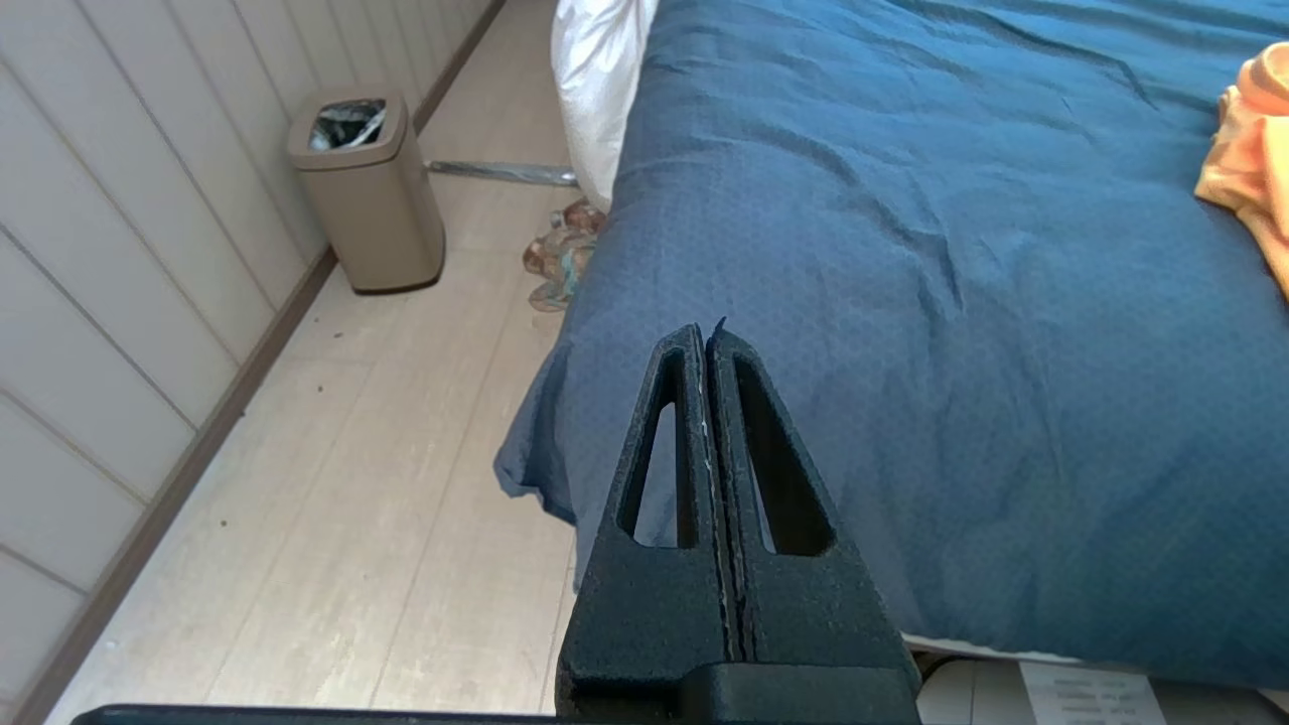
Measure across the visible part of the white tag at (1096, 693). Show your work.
True size ≈ 10.5 cm
Edge pixels: (1027, 693), (1152, 693)
Size in the image = 1152 − 1027 = 125 px
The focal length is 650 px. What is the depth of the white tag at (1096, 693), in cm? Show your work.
Depth = focal length × true size ÷ size in the image = 650 × 10.5 ÷ 125 = 54.6 cm
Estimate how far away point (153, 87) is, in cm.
90.7
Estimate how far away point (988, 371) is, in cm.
35.7
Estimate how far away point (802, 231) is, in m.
0.399
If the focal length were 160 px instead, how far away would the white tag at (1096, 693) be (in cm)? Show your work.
Depth = focal length × true size ÷ size in the image = 160 × 10.5 ÷ 125 = 13.4 cm
